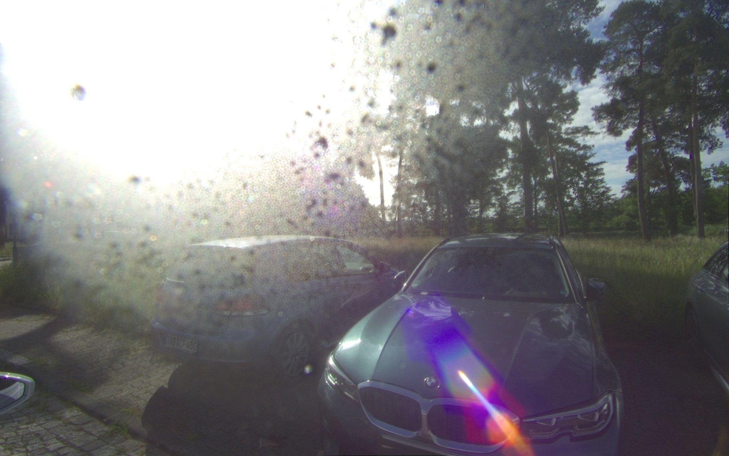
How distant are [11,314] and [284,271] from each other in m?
6.66

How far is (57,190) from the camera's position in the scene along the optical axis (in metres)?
65.3

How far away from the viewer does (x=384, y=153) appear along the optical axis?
24.5 feet

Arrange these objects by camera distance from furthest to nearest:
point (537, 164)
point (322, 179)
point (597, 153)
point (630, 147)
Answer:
point (597, 153)
point (630, 147)
point (322, 179)
point (537, 164)

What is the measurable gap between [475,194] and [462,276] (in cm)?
614

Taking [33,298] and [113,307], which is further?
[33,298]

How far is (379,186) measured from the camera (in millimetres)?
38760

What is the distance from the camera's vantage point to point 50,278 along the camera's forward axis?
855 cm

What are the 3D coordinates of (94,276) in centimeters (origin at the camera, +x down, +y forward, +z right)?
(79, 733, -532)

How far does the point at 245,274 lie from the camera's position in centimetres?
376

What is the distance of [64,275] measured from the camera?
817 centimetres

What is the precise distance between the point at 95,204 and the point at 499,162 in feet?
221

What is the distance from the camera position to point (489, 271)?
5114mm

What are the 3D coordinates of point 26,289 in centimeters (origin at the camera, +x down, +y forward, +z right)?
(114, 814, -740)

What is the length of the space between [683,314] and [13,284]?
42.0ft

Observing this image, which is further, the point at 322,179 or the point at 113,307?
the point at 322,179

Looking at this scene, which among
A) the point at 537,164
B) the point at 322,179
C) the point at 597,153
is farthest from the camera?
the point at 597,153

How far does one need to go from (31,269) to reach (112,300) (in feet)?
13.8

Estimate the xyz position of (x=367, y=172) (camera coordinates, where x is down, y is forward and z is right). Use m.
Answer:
(-3.55, 22.10, 0.16)

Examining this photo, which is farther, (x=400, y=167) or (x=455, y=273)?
(x=400, y=167)

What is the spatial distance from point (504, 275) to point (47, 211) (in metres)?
86.1

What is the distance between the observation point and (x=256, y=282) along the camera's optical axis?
357 centimetres

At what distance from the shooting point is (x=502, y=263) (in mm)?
3468
